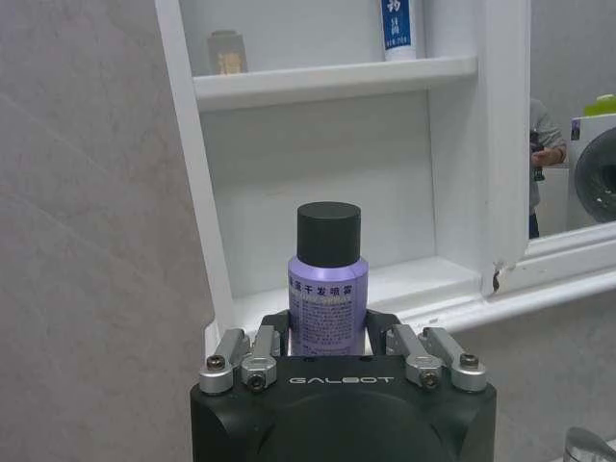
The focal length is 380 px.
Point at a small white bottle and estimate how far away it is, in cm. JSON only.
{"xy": [398, 19], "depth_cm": 37.2}
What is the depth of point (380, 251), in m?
0.456
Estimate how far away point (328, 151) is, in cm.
41.4
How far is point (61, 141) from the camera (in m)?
0.353
